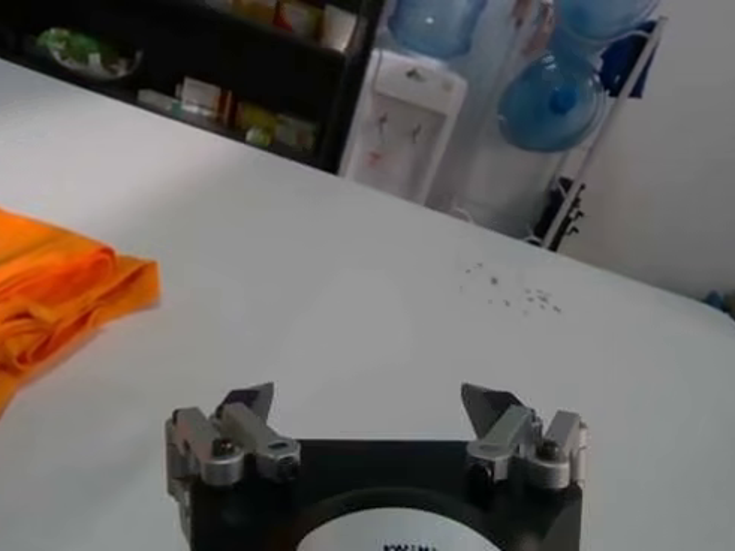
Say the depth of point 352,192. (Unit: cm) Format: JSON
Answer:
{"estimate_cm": 62.8}
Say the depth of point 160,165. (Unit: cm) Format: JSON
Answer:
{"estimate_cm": 52.8}
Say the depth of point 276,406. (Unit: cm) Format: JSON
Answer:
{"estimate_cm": 29.3}
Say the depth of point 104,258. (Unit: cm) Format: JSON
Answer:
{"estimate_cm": 32.2}
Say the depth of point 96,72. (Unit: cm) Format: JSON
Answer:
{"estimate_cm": 166.4}
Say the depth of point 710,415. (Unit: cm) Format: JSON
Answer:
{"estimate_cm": 43.7}
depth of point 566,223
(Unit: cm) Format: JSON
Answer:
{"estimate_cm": 185.5}
